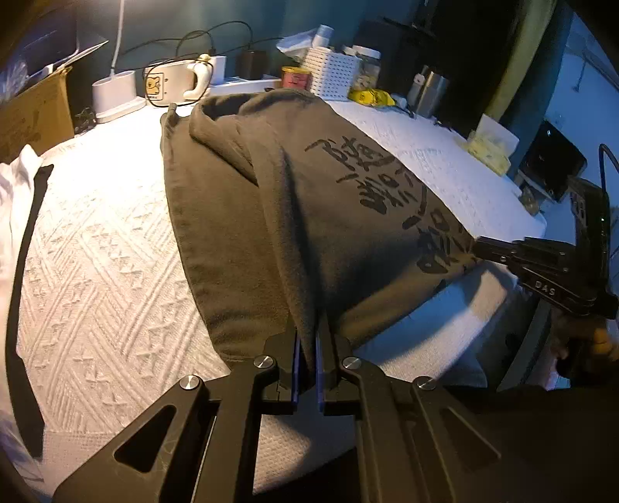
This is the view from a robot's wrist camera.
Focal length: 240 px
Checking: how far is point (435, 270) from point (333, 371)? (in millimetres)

133 mm

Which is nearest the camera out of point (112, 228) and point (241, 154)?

point (112, 228)

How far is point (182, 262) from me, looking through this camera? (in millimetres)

134 mm

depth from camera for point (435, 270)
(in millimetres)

167 mm

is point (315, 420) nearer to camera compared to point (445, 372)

yes

